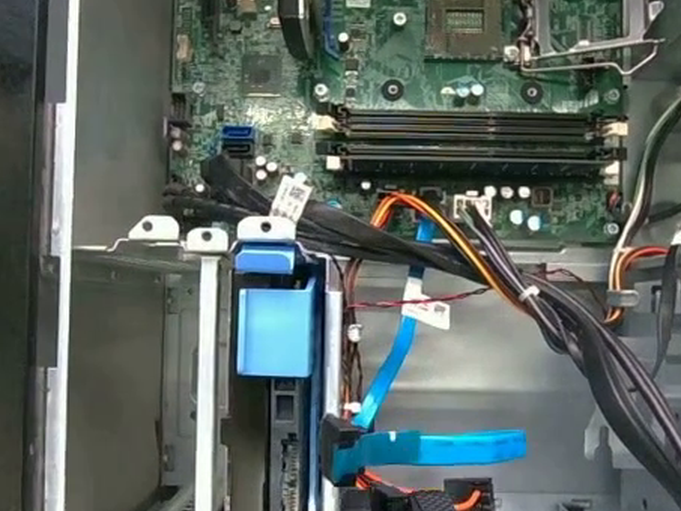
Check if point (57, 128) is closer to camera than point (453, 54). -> yep
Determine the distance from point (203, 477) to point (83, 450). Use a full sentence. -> Measured in 3D, the distance from point (203, 477) to point (83, 450) is 2.9 inches.
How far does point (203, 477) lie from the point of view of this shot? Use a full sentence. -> From the lens, point (203, 477) is about 7.1 inches away.
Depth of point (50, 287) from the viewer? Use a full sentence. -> Measured from the camera, point (50, 287) is 6.8 inches away.
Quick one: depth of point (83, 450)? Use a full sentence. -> In this image, the depth of point (83, 450) is roughly 9.0 inches.
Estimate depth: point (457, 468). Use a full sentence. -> The distance from the camera to point (457, 468) comes out to 12.8 inches.
